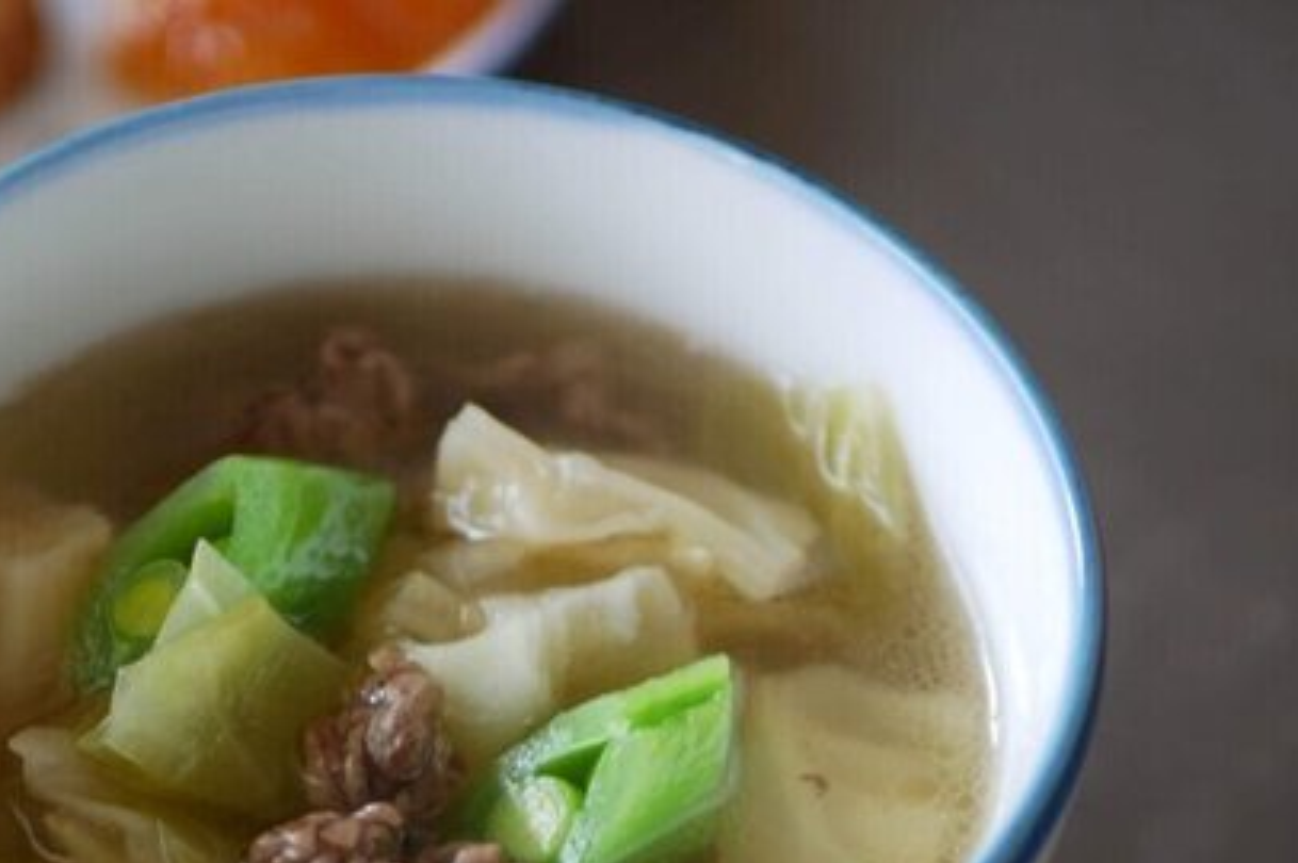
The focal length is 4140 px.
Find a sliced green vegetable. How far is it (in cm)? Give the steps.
Location: (257, 538)
Edge pixels: (81, 612), (394, 490)
Apparent span = √((394 − 81)² + (612 − 490)²) = 336 px
Actual span ≈ 3.1 cm
Depth = focal length × actual span / apparent span = 4140 × 3.1 / 336 = 38.2 cm
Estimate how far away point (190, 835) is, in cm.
36.5
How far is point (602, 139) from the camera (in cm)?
38.6
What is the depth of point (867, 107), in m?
0.502
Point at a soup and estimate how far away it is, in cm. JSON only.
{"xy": [410, 653], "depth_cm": 37.1}
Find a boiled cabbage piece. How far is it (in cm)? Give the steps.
Location: (615, 513)
Edge pixels: (436, 471), (813, 557)
Apparent span = √((813 − 436)² + (557 − 471)²) = 387 px
Actual span ≈ 3.7 cm
Depth = focal length × actual span / apparent span = 4140 × 3.7 / 387 = 39.6 cm
